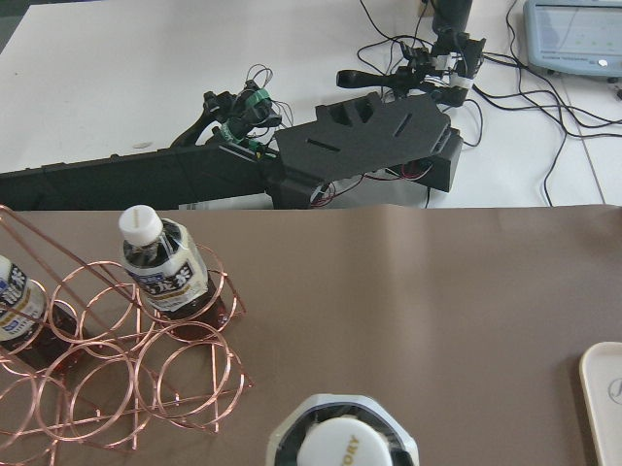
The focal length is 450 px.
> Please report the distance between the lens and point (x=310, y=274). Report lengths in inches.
22.3 inches
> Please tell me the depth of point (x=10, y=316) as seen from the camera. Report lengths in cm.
41.1 centimeters
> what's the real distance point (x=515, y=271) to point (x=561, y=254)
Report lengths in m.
0.063 meters
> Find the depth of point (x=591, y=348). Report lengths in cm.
48.7 centimeters
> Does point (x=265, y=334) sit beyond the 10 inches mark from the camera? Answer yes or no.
yes
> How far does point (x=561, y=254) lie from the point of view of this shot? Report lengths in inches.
21.8 inches
